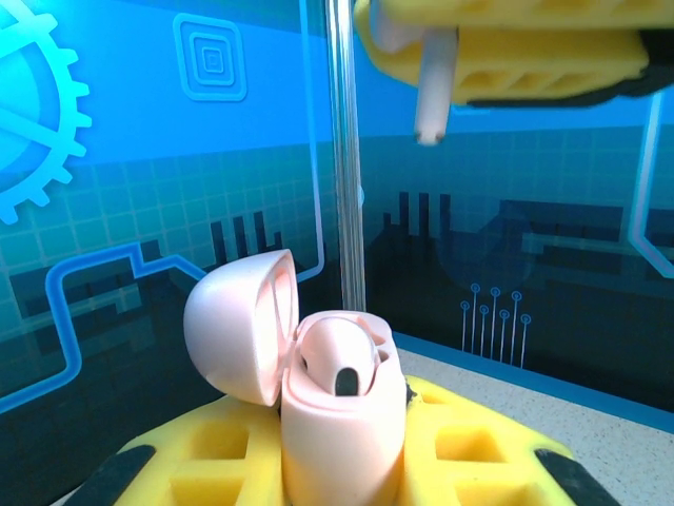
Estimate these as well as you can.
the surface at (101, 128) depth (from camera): 51 cm
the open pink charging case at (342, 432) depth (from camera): 6 cm
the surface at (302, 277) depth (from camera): 82 cm
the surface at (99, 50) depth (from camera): 49 cm
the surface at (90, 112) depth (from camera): 49 cm
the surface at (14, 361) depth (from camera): 46 cm
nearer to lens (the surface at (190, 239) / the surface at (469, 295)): the surface at (190, 239)
